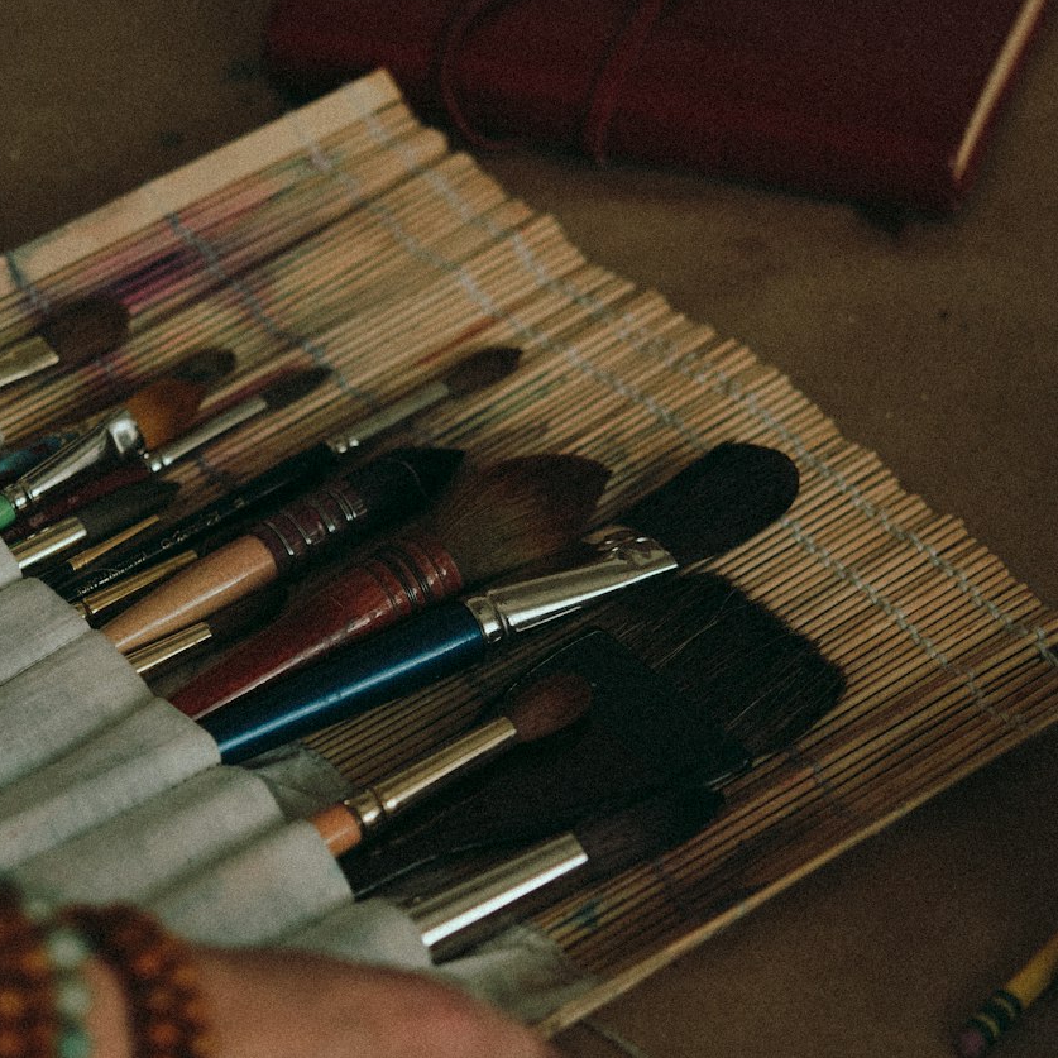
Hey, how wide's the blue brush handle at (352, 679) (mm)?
14
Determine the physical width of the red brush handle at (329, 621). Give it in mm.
13
